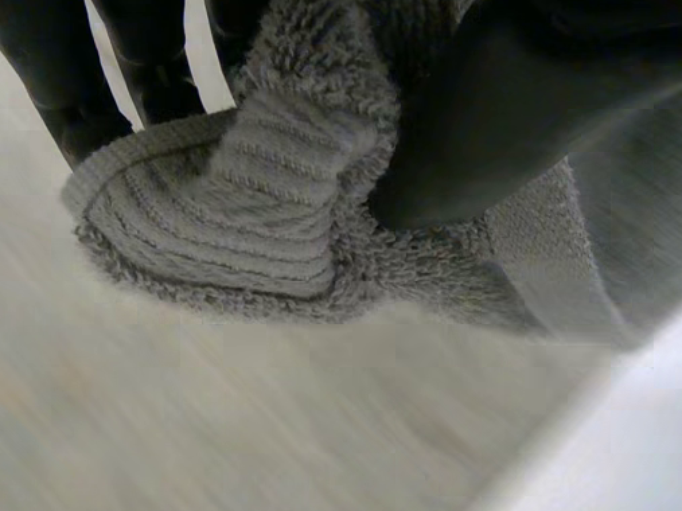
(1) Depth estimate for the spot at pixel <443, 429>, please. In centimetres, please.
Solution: 63.3
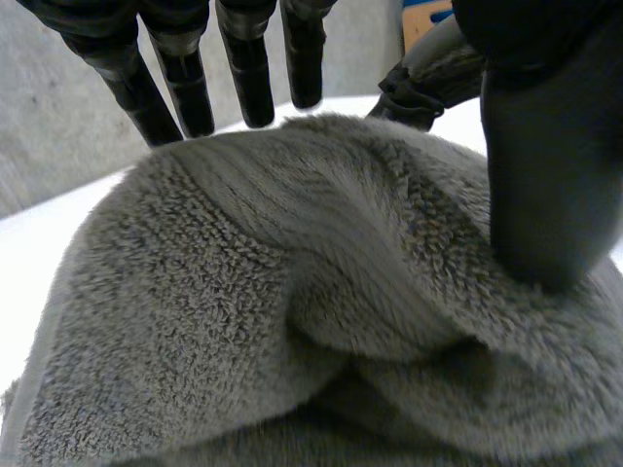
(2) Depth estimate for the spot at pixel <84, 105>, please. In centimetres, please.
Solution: 65.7
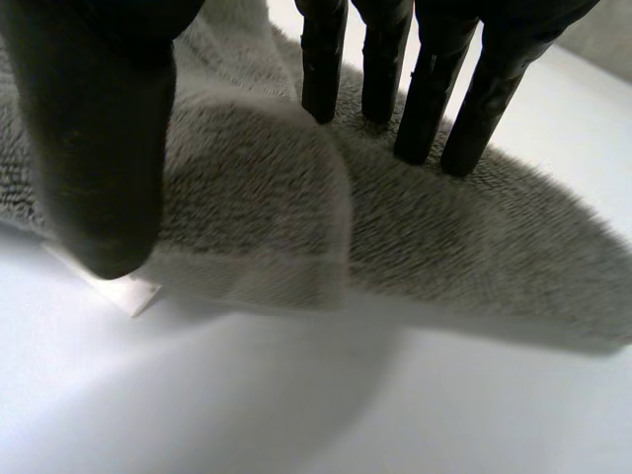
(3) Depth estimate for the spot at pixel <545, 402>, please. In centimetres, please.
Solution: 22.0
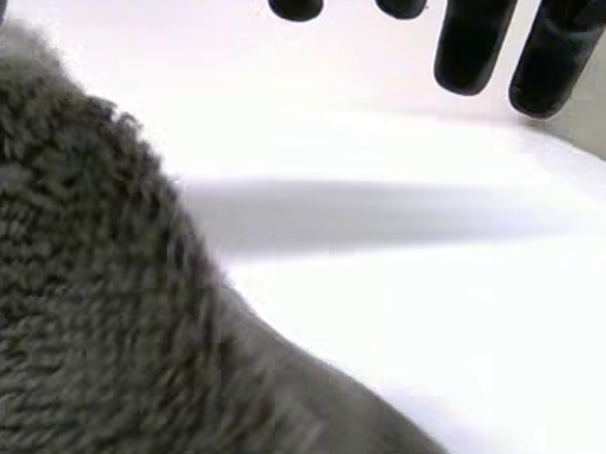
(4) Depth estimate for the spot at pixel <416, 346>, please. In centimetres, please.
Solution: 31.6
